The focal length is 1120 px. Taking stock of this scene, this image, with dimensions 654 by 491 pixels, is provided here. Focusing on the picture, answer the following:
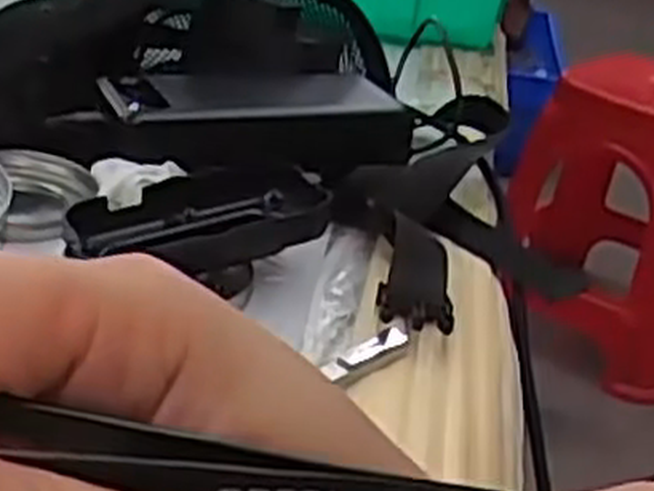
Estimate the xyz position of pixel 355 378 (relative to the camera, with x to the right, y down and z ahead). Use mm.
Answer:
(10, 49, 420)

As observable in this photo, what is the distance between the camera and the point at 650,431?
1923mm

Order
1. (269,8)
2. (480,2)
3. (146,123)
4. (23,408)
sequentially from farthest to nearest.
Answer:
1. (480,2)
2. (269,8)
3. (146,123)
4. (23,408)

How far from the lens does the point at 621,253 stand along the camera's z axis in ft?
7.753

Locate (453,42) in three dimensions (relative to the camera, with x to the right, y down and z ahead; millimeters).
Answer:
(94, -153, 858)

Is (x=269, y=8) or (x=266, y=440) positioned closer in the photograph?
(x=266, y=440)

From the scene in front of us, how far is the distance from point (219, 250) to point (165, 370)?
0.303 meters

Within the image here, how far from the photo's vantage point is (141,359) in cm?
16.0

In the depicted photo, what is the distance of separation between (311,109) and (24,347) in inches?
16.28

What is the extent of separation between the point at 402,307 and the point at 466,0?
16.51 inches

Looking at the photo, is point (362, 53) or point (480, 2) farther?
point (480, 2)

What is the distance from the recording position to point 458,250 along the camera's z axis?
54.2 centimetres

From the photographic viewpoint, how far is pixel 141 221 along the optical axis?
48.0cm

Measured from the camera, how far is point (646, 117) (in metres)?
1.883

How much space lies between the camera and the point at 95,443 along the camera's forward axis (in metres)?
0.153

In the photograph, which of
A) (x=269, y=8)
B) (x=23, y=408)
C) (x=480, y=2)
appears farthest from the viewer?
(x=480, y=2)

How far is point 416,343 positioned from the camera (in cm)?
44.1

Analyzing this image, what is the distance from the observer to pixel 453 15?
32.67 inches

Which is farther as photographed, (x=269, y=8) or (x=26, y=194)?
(x=269, y=8)

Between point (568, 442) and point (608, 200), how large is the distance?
2.011 ft

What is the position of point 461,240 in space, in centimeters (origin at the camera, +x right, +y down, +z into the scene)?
(6.3, -0.2, 55.2)

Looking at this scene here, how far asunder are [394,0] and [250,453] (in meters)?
0.680

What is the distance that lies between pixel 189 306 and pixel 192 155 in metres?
0.359
